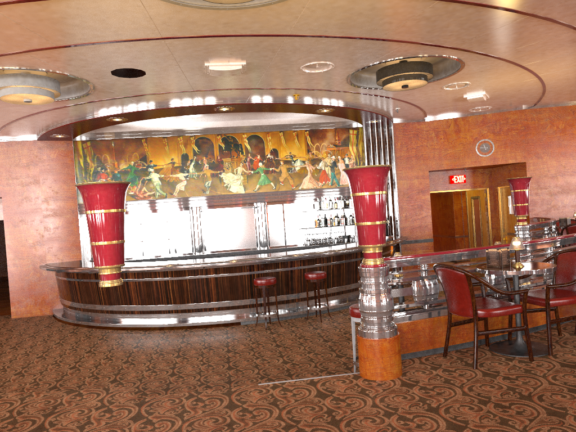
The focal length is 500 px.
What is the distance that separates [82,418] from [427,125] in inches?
379

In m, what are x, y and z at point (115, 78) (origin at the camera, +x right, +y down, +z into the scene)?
(-2.22, -1.86, 6.43)

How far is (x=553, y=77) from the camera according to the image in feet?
26.6

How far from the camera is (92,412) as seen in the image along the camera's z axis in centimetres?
353

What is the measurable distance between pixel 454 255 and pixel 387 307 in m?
1.06

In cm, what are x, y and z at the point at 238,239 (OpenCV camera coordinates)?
(-110, 38, 1113)

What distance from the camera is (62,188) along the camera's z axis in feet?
33.8

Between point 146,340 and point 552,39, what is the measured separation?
675cm

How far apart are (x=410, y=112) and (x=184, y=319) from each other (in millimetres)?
6089

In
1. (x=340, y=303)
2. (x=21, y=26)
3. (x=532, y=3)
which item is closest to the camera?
(x=21, y=26)

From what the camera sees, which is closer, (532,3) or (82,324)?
(532,3)

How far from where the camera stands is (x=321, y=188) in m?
11.1

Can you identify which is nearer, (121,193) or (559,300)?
(121,193)

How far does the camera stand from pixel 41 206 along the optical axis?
33.2 ft

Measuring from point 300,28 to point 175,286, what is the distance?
15.1 feet

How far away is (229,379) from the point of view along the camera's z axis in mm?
5289

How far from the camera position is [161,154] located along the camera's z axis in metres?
10.7

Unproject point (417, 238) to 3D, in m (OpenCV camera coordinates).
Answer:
(2.91, 0.36, 11.18)

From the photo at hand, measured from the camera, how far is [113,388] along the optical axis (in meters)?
4.03

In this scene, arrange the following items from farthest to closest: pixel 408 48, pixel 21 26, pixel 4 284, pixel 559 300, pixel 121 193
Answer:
pixel 4 284 → pixel 408 48 → pixel 21 26 → pixel 559 300 → pixel 121 193

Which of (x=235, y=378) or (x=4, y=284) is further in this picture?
(x=4, y=284)

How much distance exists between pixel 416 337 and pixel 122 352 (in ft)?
13.7

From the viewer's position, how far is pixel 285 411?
3.31 meters
